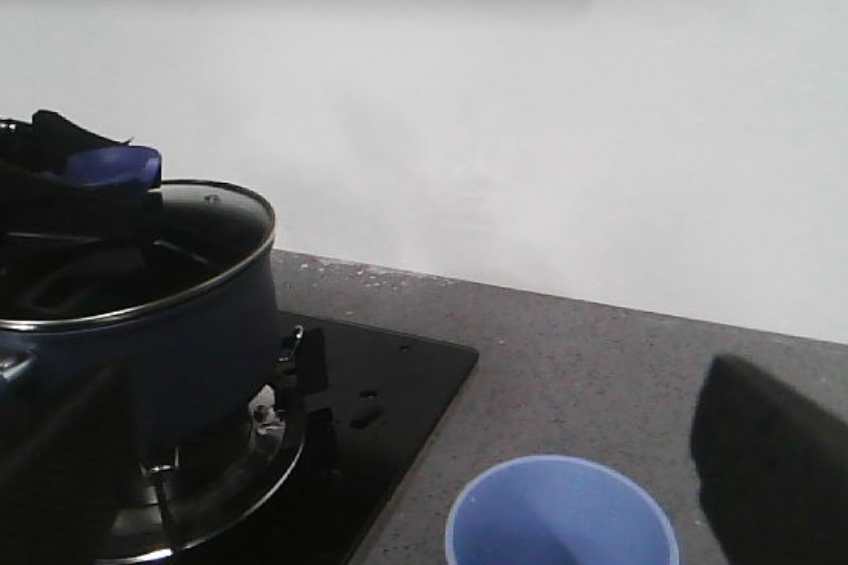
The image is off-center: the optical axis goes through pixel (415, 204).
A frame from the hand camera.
Quick one: the cup relative to the gripper fingertips, in centimetres, axes x forward, y left, z up? -> [19.7, -4.9, -9.9]
